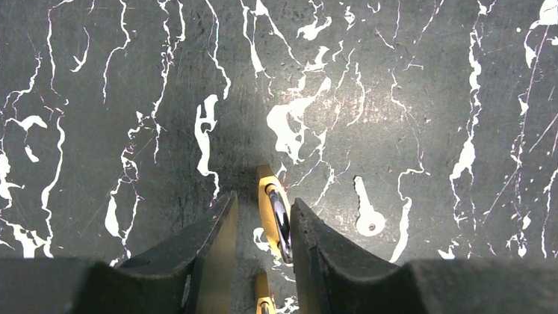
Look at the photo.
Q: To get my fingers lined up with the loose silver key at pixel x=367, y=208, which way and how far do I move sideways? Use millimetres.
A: right 71 millimetres
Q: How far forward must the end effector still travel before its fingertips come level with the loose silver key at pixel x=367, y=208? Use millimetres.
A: 36 millimetres
